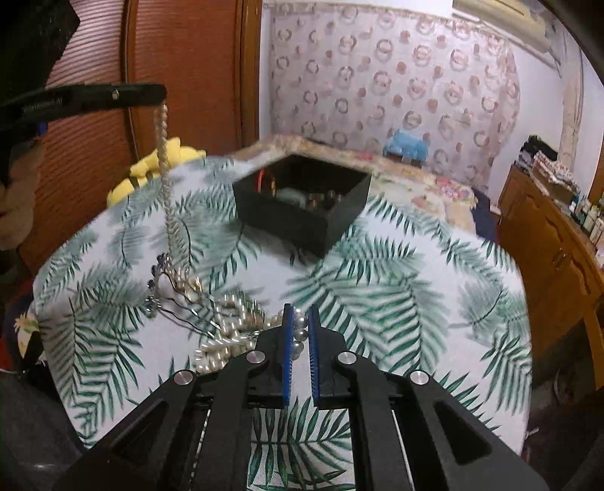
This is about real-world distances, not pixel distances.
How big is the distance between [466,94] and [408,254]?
200.4 cm

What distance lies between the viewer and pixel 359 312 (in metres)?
0.202

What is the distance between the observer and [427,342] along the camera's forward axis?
6.92 inches

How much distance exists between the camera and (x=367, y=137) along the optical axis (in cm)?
186.2

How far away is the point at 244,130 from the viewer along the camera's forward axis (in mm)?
1362

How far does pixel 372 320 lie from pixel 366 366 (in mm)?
128

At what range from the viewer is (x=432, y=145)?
1.616 meters

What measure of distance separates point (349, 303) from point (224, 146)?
1368 millimetres

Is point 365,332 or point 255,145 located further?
point 255,145

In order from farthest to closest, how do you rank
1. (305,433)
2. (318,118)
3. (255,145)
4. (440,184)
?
(318,118)
(255,145)
(440,184)
(305,433)

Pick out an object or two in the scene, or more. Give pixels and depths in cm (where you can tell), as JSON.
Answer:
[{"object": "palm-leaf patterned tablecloth", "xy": [396, 264], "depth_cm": 24.5}, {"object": "pearl strand", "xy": [166, 178]}, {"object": "box", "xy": [302, 212], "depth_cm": 22.4}, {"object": "hairpin", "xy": [162, 302], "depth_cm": 20.1}]

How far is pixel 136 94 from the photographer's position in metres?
0.098

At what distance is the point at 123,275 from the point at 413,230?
0.382 metres

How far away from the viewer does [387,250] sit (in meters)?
0.262

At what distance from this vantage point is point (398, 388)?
0.222ft

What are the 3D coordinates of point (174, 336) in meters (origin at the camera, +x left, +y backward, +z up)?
(0.112, -0.176, -0.073)

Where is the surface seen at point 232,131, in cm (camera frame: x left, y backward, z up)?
(42.5, -126.8, 77.0)

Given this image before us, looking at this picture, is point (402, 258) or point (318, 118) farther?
point (318, 118)
